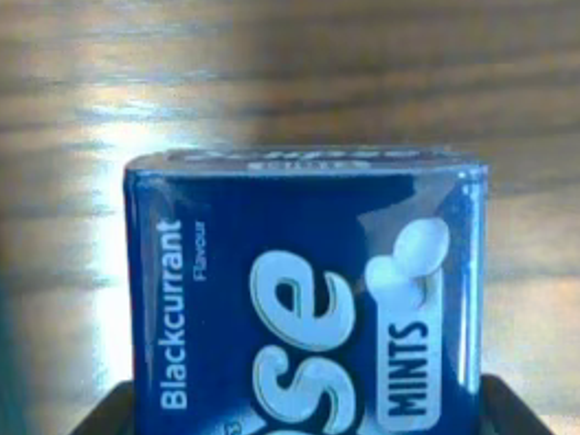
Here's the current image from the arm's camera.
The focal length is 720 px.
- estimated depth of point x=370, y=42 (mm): 122
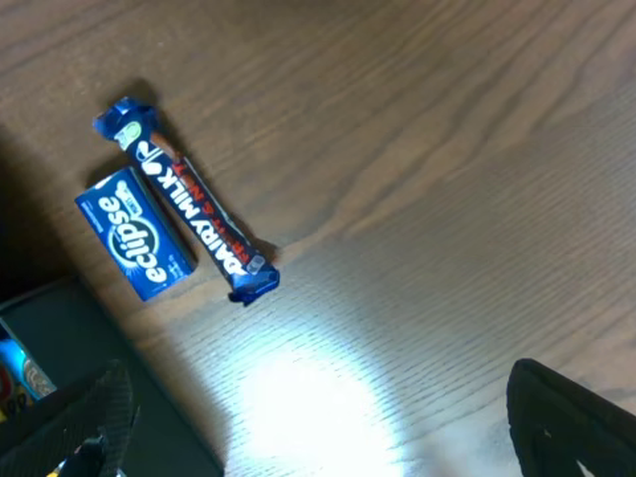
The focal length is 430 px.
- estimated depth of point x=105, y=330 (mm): 282
